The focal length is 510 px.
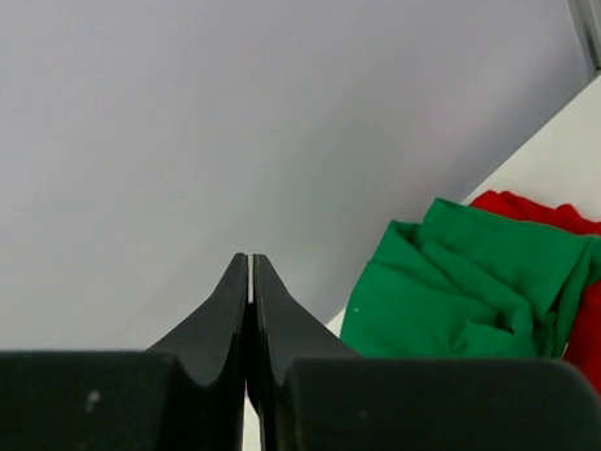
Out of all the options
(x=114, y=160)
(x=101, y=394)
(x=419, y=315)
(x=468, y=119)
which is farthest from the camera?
(x=468, y=119)

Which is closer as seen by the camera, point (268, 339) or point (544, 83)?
point (268, 339)

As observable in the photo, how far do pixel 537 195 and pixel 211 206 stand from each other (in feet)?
1.061

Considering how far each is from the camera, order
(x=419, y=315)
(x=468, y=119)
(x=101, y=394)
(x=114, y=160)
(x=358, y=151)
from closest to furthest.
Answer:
(x=101, y=394), (x=114, y=160), (x=419, y=315), (x=358, y=151), (x=468, y=119)

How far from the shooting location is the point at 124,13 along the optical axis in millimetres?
338

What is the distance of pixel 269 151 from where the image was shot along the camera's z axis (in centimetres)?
46.1

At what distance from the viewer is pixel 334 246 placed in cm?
57.4

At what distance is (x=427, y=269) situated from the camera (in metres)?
0.472

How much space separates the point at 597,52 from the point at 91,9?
513 millimetres

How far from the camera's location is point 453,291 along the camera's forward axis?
453mm

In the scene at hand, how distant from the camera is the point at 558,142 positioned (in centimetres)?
53.6

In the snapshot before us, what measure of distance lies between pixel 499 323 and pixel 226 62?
30.2 cm

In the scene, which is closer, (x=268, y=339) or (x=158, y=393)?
(x=158, y=393)

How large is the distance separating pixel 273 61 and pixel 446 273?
0.240m

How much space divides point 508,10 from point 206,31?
295 mm

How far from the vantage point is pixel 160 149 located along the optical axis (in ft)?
1.352

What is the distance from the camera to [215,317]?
9.7 cm

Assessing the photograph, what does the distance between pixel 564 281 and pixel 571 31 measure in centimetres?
29.1

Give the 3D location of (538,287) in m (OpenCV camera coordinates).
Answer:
(0.182, 0.047, 0.405)

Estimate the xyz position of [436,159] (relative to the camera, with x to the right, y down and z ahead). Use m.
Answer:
(0.147, -0.072, 0.562)

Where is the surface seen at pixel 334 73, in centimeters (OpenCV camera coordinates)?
(2.9, -13.3, 44.2)

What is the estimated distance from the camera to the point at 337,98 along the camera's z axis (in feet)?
1.508

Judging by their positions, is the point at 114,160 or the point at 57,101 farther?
the point at 114,160
